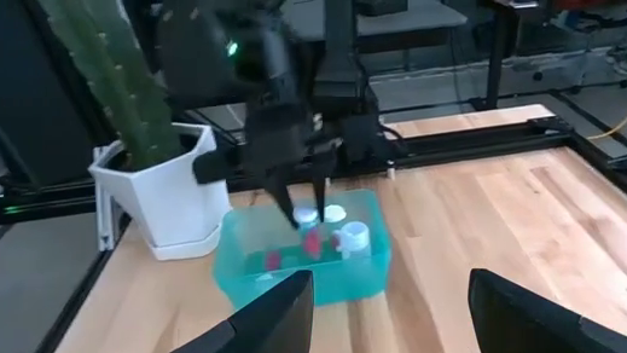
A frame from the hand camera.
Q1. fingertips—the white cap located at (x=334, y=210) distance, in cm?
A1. It's 36.0 cm.

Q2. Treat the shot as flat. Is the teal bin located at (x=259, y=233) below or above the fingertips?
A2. The teal bin located at (x=259, y=233) appears above the fingertips in the shot.

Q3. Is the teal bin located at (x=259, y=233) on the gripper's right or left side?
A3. Left, that's it.

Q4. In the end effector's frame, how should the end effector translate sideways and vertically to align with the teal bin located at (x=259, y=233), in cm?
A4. Go 13.5 cm left and 13.2 cm down.

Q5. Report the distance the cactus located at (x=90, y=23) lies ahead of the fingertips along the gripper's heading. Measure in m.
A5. 0.326 m.

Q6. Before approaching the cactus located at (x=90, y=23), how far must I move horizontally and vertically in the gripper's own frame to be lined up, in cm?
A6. You'd move 27.6 cm left and 10.0 cm up.

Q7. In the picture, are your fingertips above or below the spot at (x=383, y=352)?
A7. In the picture, the fingertips are above the spot at (x=383, y=352).

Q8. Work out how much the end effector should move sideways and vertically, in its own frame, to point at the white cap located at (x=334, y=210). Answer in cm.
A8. Shift 4.1 cm left and 10.1 cm down.

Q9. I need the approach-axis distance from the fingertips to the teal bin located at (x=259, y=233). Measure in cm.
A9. 34.7 cm ahead.

